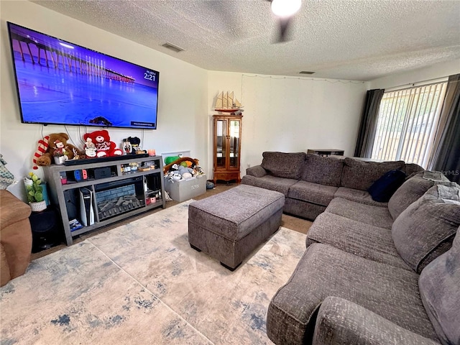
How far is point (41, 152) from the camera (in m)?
1.932
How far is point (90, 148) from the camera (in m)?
2.148
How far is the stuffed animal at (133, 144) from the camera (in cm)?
265.6
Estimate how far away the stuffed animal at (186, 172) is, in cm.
327.7
